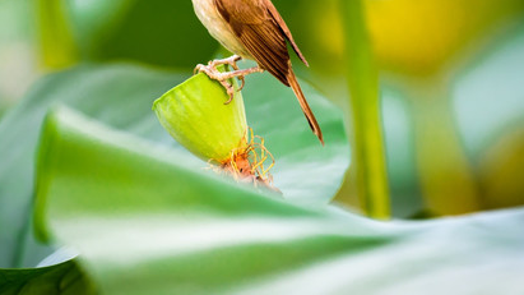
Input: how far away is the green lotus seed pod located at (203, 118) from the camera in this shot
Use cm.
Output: Around 71.8 centimeters.
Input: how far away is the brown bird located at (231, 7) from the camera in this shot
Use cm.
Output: Around 74.2 centimeters.
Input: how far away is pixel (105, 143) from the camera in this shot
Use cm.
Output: Around 64.1 centimeters.
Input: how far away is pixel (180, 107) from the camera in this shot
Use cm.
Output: Around 71.8 centimeters.
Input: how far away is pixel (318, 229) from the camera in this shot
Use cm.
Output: Around 64.1 centimeters.
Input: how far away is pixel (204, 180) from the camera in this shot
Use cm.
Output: Around 64.1 centimeters.
